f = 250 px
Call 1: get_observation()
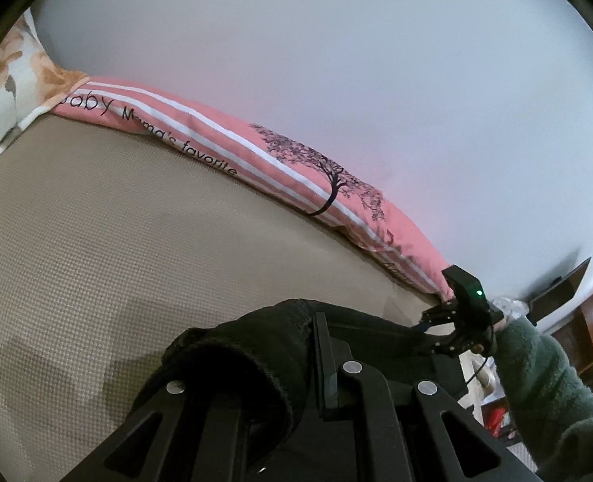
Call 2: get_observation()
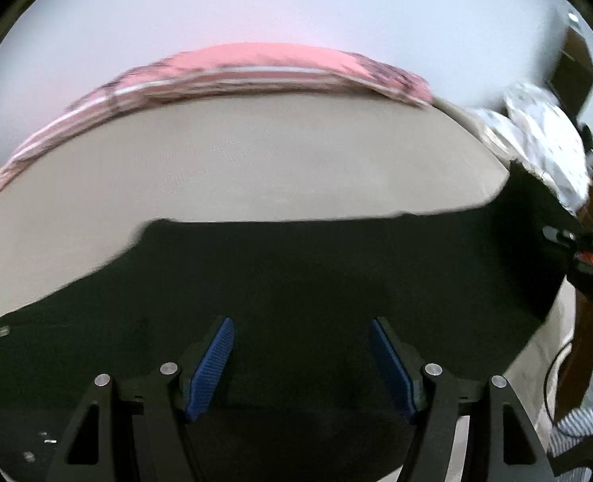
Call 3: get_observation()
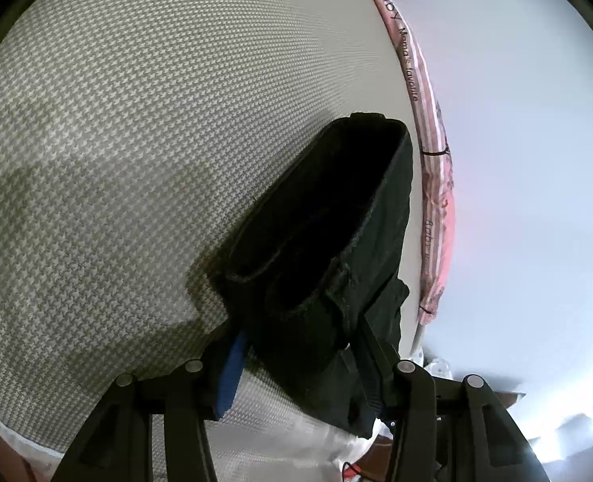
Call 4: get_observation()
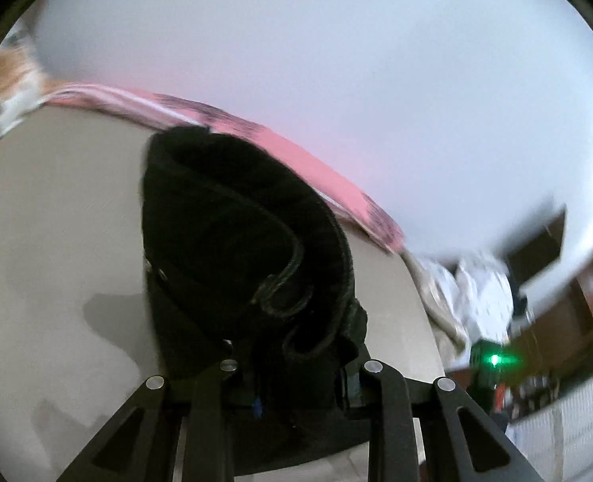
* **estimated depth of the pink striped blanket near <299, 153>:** 21 inches
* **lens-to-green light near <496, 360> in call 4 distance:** 7 inches
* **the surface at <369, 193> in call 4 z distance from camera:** 32 inches
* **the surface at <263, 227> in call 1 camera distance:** 11 inches
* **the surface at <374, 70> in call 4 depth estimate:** 20 inches
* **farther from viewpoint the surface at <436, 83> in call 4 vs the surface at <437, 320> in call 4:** The surface at <437, 320> in call 4
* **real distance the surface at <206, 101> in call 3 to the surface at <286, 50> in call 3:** 3 inches
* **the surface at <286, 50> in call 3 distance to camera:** 5 inches
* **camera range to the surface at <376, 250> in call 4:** 29 inches
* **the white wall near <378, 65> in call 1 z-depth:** 13 inches
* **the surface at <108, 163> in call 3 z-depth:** 3 inches
